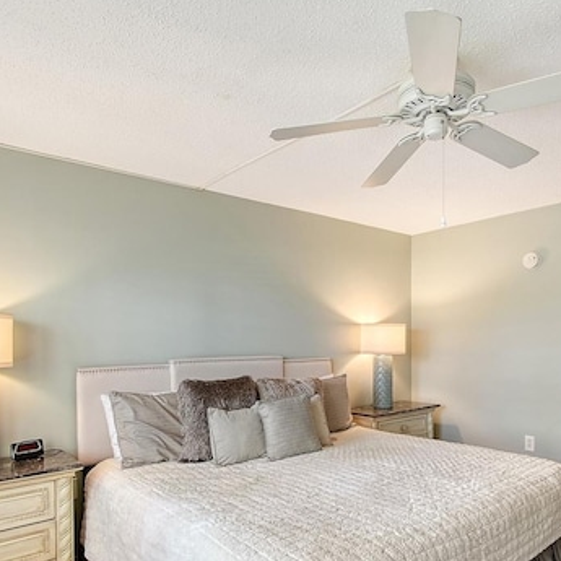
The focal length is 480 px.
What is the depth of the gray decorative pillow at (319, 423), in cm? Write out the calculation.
Opposite edges: (314, 394), (327, 446)
True size: about 34.5 cm
Apparent size = sqrt((327 - 314)^2 + (446 - 394)^2) = 54 px
Depth = focal length * true size / apparent size = 480 * 34.5 / 54 = 306.7 cm
